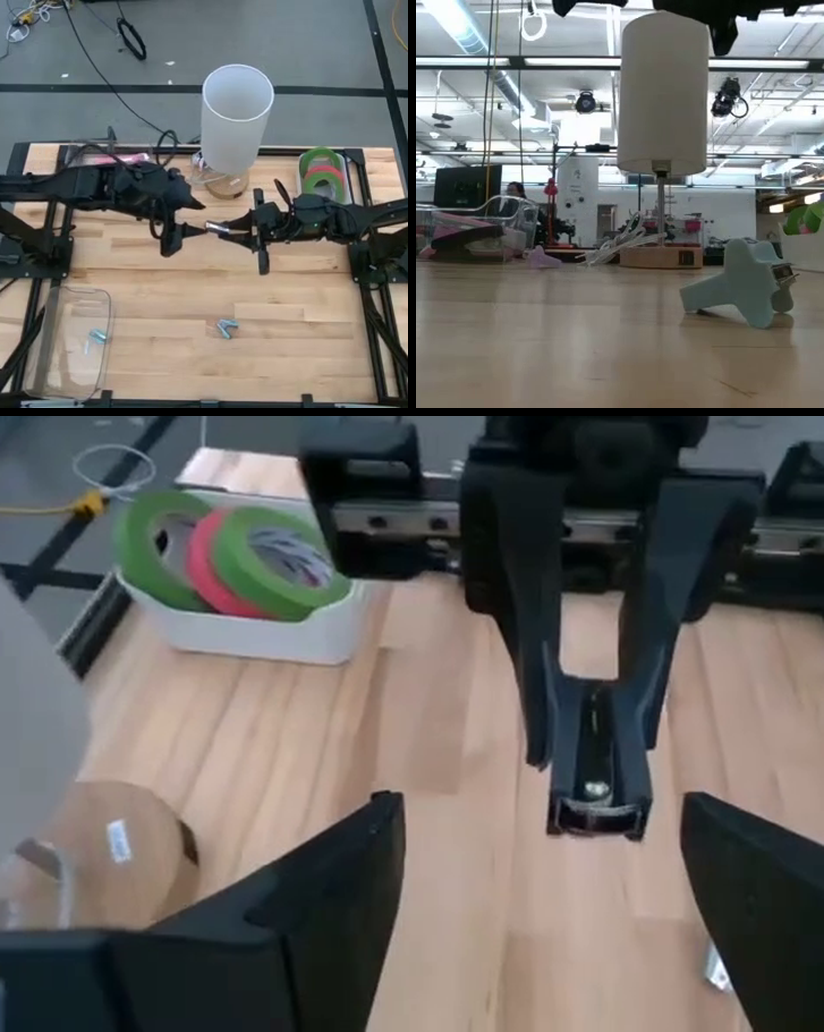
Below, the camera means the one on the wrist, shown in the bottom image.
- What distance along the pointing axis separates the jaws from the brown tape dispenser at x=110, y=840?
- 23.4 centimeters.
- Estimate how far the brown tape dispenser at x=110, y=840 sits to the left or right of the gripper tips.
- Left 27.6 centimeters.
